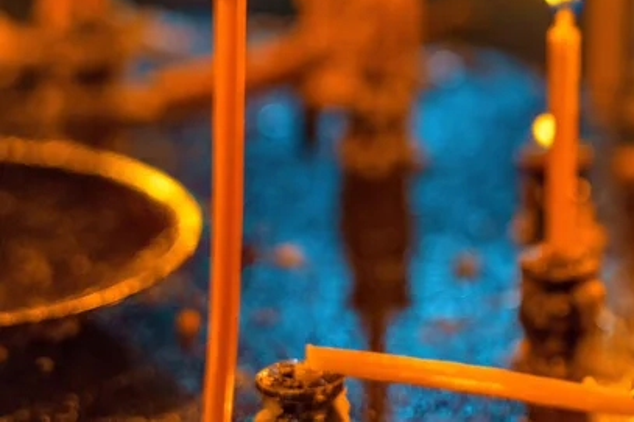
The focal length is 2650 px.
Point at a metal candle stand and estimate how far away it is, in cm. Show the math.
Location: (558, 312)
Endpoints: (555, 377), (561, 254)
Size in pixels = sqrt((561 - 555)^2 + (377 - 254)^2) = 123 px
True size: about 2.7 cm
Depth = focal length * true size / size in pixels = 2650 * 2.7 / 123 = 58.2 cm
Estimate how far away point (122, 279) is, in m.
0.577
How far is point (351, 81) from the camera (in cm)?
69.7
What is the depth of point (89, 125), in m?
0.701
